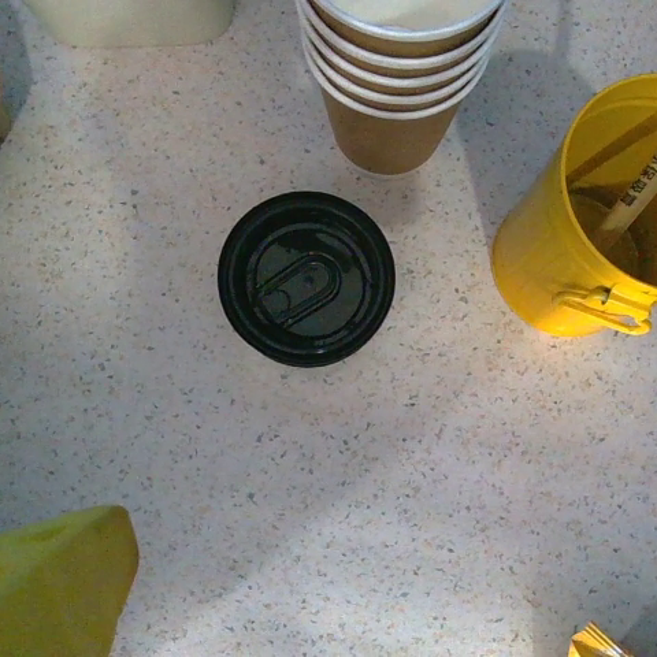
[request] In which direction and by how much should the end effector translate sideways to align with the round black lid?
[reply] 4.6 cm to the left
[request] Compute the distance along the gripper's forward axis from the finger tips to the round black lid.
[reply] 20.4 cm
